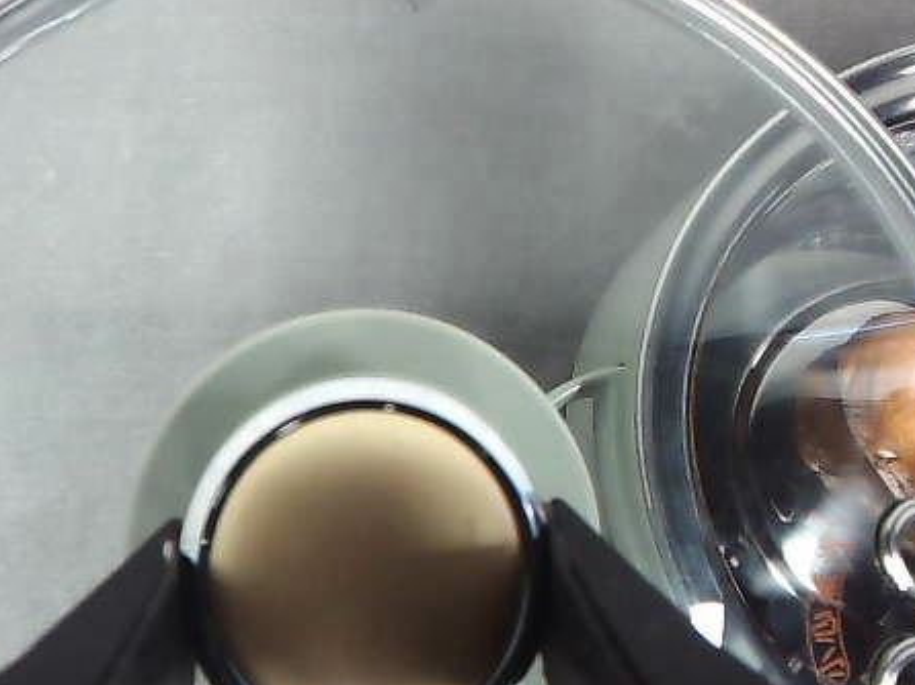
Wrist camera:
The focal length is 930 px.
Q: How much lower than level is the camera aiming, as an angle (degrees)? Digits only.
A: 78
